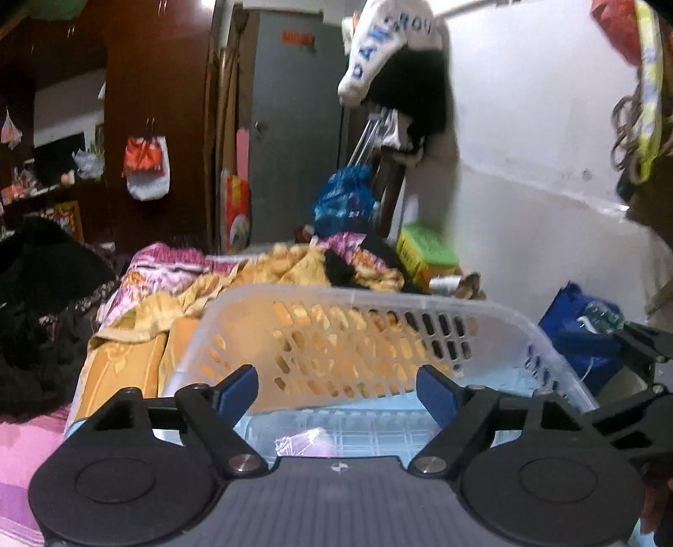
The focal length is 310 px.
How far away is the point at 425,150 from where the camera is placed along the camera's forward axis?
4.244 feet

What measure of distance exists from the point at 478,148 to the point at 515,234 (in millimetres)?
367

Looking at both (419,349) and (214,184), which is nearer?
(419,349)

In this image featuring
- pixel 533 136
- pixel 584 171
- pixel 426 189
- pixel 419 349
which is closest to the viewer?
pixel 419 349

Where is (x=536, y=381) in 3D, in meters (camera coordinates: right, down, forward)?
(0.178, 0.072, 0.229)

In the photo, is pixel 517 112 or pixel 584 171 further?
pixel 517 112

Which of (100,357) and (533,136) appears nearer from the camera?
(100,357)

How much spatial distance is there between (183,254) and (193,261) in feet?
0.189

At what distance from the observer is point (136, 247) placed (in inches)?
80.99

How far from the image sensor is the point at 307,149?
240.4 cm

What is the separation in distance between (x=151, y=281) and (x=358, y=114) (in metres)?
2.095

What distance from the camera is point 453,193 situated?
1.153 m

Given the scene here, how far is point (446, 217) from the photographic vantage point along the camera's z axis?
1218mm

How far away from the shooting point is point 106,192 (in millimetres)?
1785

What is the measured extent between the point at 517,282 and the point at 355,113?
2.077 metres

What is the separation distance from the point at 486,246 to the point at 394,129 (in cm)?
68.3

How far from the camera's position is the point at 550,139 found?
664 mm

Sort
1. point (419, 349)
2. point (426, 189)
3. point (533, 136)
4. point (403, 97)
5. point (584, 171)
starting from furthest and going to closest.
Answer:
point (426, 189) → point (403, 97) → point (533, 136) → point (584, 171) → point (419, 349)

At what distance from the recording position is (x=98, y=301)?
35.37 inches

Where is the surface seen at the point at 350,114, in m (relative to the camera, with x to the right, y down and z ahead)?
(0.128, -1.603, 2.376)

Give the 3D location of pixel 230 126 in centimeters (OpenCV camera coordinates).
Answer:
(-84.6, -138.4, 213.3)

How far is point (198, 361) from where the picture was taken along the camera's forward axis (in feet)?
0.590

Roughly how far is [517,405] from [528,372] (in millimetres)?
203
